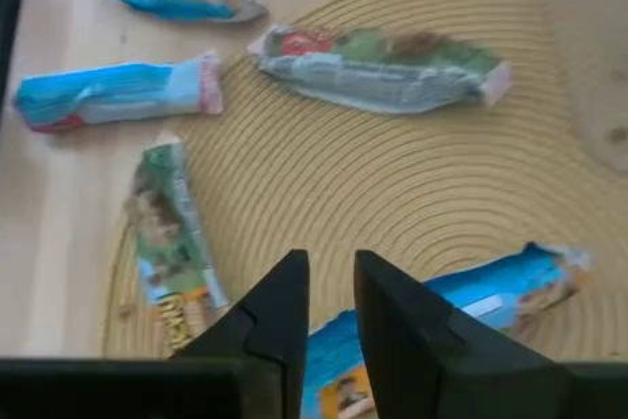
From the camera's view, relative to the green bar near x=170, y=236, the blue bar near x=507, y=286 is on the right.
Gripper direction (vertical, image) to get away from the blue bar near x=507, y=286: up.
